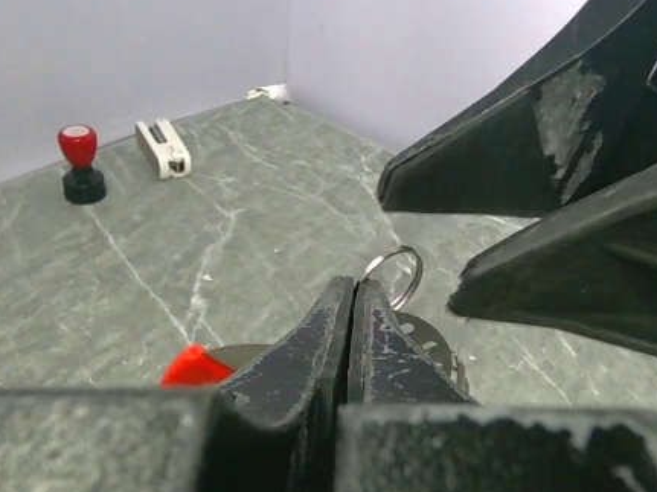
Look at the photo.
Range to the surface at 531,285 in cm? A rough figure will do. Just the number. 13
Is the surface at 336,57 further back in the scene than the surface at 61,178? yep
Tell me the distance between the surface at 531,285 and the surface at 211,224. Answer in cm. A rough figure will do. Just the number. 53
What's the range from the camera to the surface at 511,239 in cm? A rough figure will do. Just the number. 13
